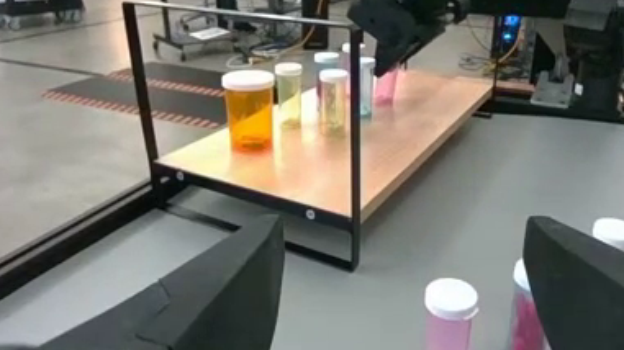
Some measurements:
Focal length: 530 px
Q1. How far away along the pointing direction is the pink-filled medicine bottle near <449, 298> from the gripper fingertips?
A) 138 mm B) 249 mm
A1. A) 138 mm

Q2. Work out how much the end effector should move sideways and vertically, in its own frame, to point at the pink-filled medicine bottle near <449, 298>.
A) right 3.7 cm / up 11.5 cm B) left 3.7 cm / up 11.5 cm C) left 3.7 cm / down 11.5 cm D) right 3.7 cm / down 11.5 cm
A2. D) right 3.7 cm / down 11.5 cm

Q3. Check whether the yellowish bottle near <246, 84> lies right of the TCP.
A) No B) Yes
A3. A) No

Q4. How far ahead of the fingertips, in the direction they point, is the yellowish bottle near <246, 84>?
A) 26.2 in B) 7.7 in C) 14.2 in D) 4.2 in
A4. C) 14.2 in

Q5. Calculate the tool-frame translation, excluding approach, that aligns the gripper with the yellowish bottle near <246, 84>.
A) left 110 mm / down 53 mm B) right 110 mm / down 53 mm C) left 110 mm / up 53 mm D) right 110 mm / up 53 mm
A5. A) left 110 mm / down 53 mm

